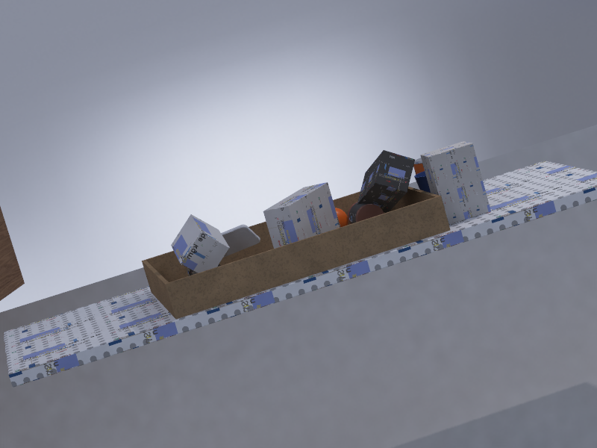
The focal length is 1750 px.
> Between the box seen at column 386, row 181 and the point at column 472, row 259, which is at greater depth? Format: JSON
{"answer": "point at column 472, row 259"}
> Between the point at column 432, row 232 and the point at column 14, row 413, which is at greater depth? Format: JSON
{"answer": "point at column 14, row 413"}
> Find the depth of the point at column 138, row 319. I need it in centimetres. Format: JSON
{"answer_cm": 365}
> Depth estimate for the point at column 263, row 240, please. I need it in centimetres. Format: JSON
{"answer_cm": 396}
> Work out how far the point at column 177, row 301 is from the camera's viewpoint. I need it in centimetres. Format: JSON
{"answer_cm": 354}
